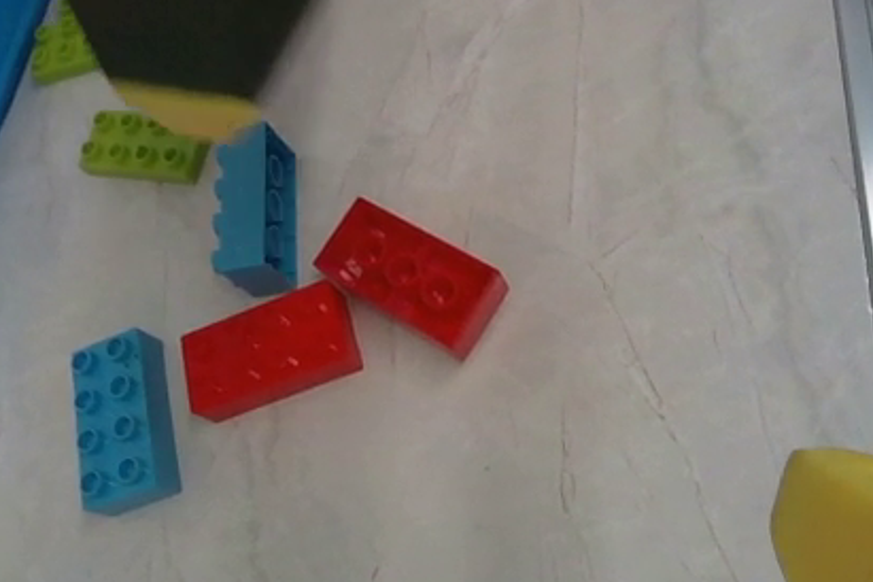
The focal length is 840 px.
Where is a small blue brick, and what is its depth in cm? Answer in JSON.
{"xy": [124, 423], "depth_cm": 31.4}
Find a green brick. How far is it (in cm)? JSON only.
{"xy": [62, 56], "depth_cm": 43.1}
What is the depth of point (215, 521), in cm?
30.5
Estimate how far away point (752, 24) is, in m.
0.316
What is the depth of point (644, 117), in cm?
31.5
